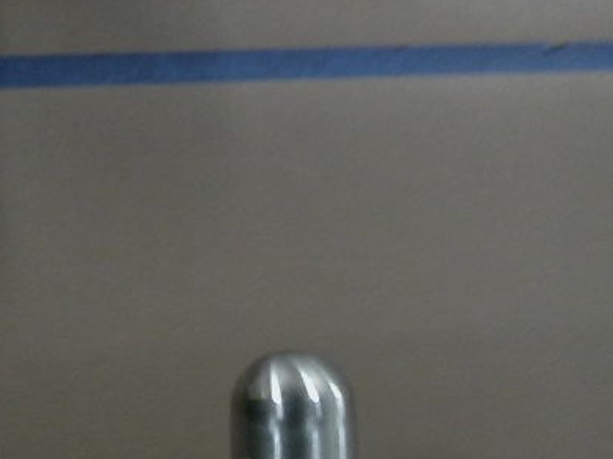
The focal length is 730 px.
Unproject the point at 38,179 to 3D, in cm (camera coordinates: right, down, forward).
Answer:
(-7.5, -1.4, 20.1)

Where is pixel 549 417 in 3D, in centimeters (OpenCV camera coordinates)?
(6.9, 5.4, 21.1)

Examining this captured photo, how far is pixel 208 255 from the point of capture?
205 millimetres

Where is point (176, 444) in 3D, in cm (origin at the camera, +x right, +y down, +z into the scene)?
(-3.5, 5.8, 19.4)

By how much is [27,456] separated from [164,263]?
64mm

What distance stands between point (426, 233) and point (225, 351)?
67 millimetres

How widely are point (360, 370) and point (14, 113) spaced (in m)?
0.122

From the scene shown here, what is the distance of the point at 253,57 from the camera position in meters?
0.217

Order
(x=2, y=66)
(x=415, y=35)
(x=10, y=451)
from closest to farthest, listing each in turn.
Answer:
(x=10, y=451)
(x=2, y=66)
(x=415, y=35)

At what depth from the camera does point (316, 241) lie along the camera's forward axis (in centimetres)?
21.0

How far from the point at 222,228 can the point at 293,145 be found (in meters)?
0.032

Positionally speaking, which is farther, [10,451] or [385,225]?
[385,225]

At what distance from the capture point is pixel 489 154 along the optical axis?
0.223 metres

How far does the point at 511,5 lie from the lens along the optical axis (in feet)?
0.762

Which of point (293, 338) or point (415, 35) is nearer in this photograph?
point (293, 338)

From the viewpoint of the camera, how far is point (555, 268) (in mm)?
219

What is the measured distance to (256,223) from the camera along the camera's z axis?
20.9 centimetres

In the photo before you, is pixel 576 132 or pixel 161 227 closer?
pixel 161 227

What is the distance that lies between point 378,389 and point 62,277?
3.68 inches

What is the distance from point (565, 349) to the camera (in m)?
0.215

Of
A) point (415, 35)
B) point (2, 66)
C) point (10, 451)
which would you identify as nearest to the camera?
point (10, 451)

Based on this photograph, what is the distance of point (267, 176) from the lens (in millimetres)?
212

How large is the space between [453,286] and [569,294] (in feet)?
0.114
